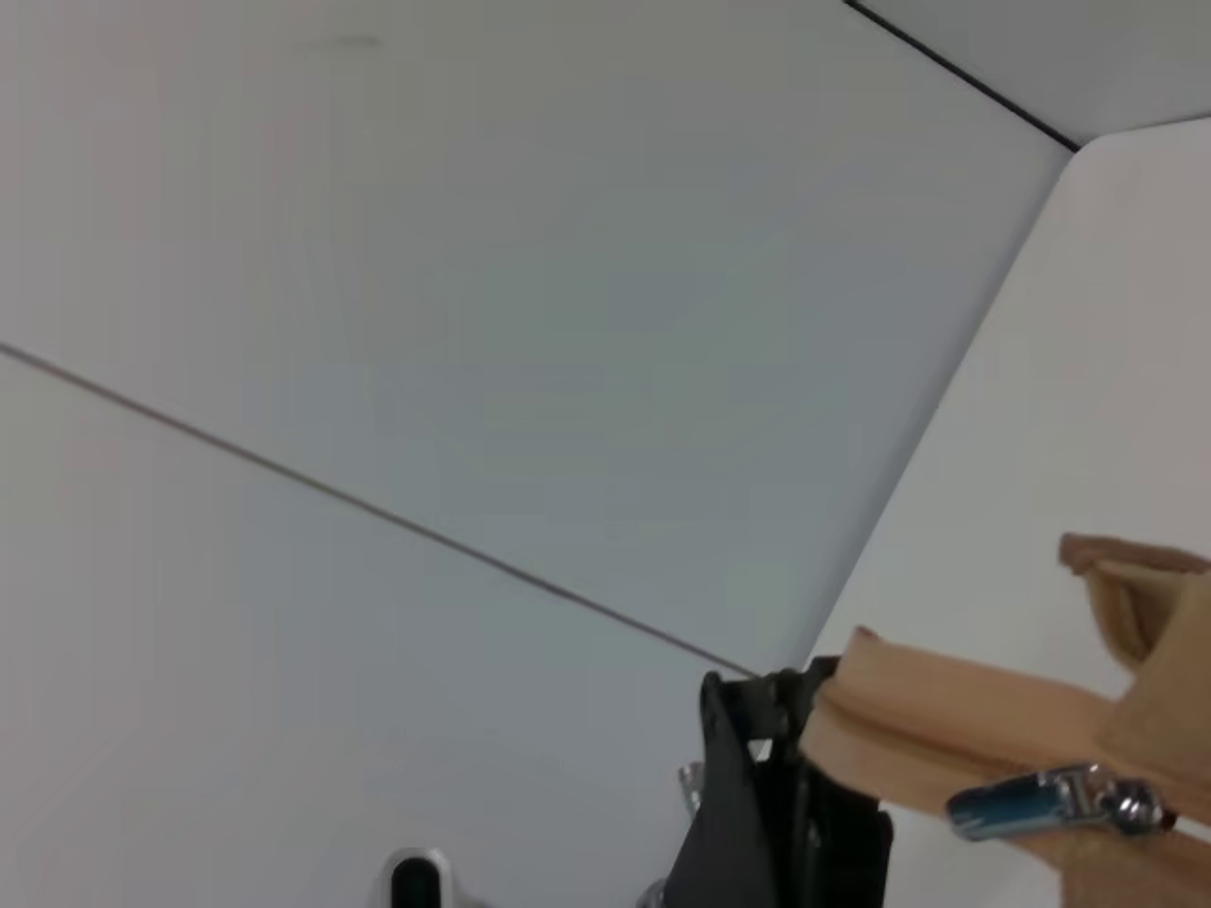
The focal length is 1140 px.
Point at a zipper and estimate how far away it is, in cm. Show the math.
Location: (1060, 804)
Endpoints: (1060, 769), (1062, 828)
Size in the image = √((1062 - 1060)² + (828 - 769)²) = 59 px
Actual size ≈ 1.2 cm
Distance = focal length · actual size / size in the image = 1140 · 1.2 / 59 = 23.2 cm
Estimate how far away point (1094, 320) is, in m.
0.645
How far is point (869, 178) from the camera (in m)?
0.725
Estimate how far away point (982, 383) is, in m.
0.720
